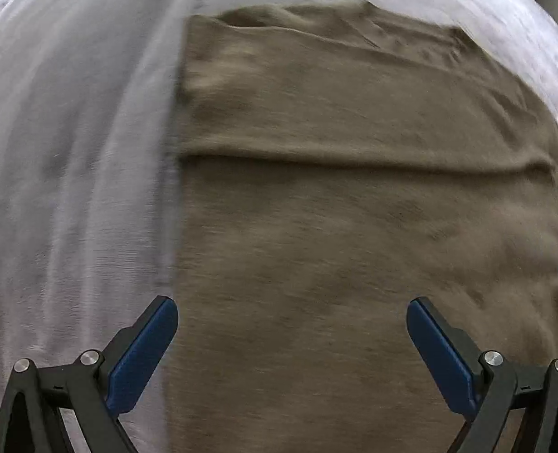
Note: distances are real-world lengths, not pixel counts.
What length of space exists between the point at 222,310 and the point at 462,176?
0.220 m

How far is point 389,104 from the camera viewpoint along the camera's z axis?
0.695 feet

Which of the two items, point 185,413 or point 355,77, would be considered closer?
point 185,413

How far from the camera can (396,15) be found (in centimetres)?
24.1

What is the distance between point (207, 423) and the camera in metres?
0.147

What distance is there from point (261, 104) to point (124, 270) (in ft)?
0.510

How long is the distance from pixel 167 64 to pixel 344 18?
18.8 centimetres

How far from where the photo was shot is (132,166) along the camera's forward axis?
178 millimetres

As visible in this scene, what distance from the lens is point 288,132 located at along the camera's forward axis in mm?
195

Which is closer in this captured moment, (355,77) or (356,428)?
(356,428)

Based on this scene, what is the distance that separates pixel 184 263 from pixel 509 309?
26.3 centimetres

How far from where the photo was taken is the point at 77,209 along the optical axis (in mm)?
167

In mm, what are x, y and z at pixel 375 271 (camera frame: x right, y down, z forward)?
(65, 31, 179)

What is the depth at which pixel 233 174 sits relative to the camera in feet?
0.612

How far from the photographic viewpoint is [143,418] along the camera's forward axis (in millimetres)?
143

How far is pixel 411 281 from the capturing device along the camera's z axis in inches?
7.03

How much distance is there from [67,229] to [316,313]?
0.186m

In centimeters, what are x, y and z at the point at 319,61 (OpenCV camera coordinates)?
(3.5, -14.6, 21.6)

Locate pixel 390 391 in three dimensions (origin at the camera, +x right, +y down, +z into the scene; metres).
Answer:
(0.075, 0.115, 0.158)

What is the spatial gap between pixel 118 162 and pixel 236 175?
91 millimetres

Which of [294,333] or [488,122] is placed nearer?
[294,333]
